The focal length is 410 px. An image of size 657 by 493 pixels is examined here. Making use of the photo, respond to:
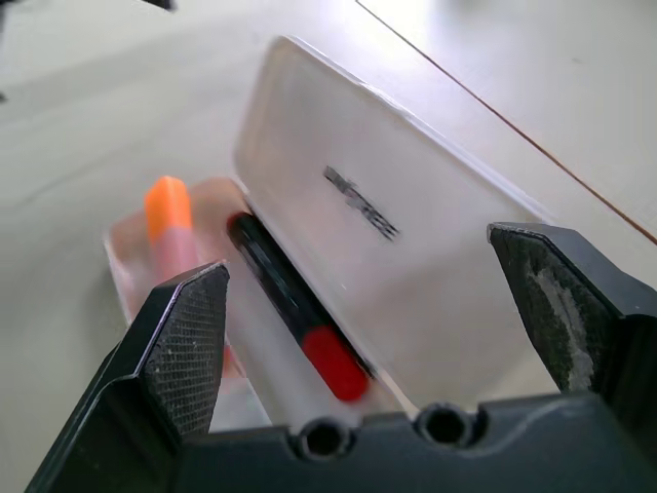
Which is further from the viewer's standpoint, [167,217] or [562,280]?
[167,217]

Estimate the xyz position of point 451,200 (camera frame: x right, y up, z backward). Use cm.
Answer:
(4.9, 1.7, -15.4)

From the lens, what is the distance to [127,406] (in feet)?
0.20

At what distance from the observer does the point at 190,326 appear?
79 mm

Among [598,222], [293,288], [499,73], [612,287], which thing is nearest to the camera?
[612,287]

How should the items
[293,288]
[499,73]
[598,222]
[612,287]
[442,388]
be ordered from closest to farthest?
[612,287] < [442,388] < [293,288] < [598,222] < [499,73]

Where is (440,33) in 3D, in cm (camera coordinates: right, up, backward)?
(11.6, 20.9, -39.4)

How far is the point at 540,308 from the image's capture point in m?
0.08

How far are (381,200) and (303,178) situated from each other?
53 mm

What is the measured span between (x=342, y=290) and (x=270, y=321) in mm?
41

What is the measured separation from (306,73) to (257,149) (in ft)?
0.17

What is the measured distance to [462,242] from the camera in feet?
0.49

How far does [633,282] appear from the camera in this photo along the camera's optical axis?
0.209 feet

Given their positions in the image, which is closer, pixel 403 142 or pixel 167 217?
pixel 403 142

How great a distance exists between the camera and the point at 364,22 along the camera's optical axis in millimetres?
416

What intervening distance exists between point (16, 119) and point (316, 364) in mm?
339

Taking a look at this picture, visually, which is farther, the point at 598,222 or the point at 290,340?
the point at 598,222

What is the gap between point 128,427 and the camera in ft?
0.20

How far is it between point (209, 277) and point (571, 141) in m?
0.29

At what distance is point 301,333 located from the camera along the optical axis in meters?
0.18

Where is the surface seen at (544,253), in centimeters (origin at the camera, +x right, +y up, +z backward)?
(4.2, -0.1, -7.7)

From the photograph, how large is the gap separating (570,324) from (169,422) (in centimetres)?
7.0

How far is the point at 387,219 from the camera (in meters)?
0.18
